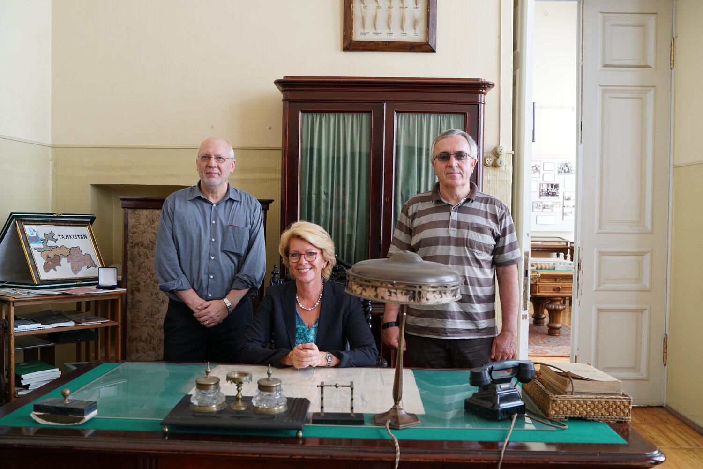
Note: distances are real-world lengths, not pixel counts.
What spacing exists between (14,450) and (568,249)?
860 centimetres

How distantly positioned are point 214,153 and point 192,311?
0.85 meters

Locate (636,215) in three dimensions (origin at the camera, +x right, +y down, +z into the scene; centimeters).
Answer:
(219, -15, 434)

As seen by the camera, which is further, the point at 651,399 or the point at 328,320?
the point at 651,399

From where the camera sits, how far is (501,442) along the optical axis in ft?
5.06

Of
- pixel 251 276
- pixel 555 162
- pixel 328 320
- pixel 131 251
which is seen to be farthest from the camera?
pixel 555 162

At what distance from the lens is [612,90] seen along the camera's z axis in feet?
14.2

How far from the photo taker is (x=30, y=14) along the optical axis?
3.90 meters

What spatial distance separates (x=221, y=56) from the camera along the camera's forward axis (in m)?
4.06

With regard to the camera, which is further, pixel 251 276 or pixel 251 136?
pixel 251 136

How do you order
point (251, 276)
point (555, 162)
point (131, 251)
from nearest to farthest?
1. point (251, 276)
2. point (131, 251)
3. point (555, 162)

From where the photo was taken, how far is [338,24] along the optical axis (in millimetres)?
4043

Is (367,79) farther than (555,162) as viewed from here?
No

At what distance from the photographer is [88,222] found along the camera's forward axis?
380 centimetres

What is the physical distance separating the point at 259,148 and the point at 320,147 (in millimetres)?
636

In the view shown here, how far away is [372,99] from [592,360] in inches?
104

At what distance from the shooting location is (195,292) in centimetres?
304

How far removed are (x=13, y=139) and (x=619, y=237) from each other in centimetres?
441

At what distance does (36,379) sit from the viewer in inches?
128

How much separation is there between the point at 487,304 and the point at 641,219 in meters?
2.43

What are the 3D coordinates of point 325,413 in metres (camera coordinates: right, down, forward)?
(-0.08, 0.53, 1.68)

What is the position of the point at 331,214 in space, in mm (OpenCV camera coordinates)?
(-130, -133, 3684)

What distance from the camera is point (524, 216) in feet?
13.0
